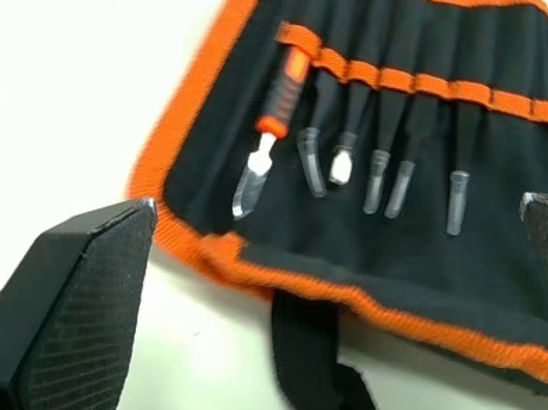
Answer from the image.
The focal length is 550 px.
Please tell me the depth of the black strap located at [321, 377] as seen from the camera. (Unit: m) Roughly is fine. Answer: approx. 0.16 meters
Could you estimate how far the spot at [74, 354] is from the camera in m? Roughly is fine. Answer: approx. 0.07 meters
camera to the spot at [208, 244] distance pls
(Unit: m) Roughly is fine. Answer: approx. 0.17 meters
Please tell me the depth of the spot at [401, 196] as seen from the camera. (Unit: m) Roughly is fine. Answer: approx. 0.19 meters
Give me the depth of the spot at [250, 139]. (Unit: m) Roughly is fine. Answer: approx. 0.19 meters
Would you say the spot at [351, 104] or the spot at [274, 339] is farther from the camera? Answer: the spot at [351, 104]
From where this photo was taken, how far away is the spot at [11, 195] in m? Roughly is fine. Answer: approx. 0.19 meters
